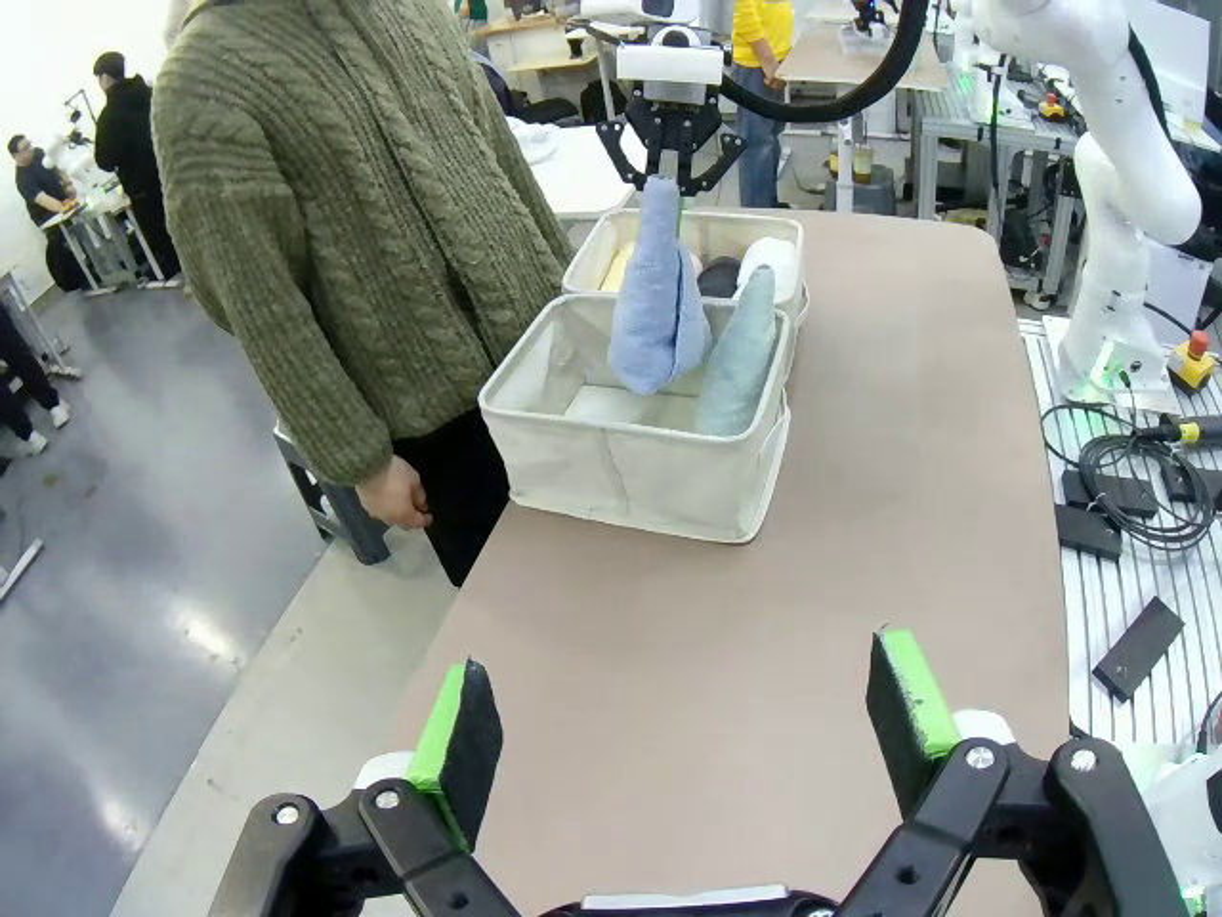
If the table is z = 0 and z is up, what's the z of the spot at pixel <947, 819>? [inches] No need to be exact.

around 18 inches

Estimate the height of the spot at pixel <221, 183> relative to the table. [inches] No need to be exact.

around 16 inches

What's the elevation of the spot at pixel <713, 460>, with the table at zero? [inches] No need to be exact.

around 4 inches

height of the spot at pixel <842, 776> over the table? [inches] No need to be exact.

around 0 inches

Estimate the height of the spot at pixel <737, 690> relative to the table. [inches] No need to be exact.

around 0 inches

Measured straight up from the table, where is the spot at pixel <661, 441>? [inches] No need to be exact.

around 5 inches

